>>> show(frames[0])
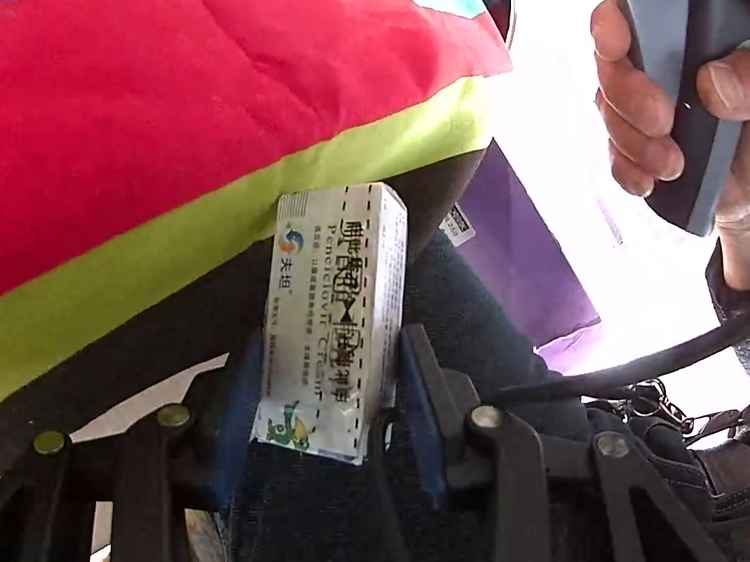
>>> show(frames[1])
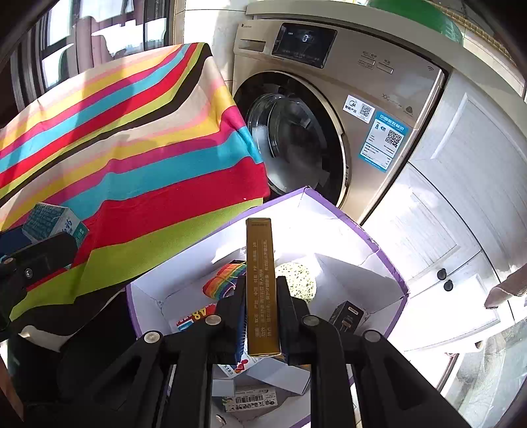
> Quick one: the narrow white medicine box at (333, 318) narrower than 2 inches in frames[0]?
yes
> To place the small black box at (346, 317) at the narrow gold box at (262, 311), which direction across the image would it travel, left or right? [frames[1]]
left
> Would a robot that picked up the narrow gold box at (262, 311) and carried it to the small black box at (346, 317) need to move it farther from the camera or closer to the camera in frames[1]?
farther
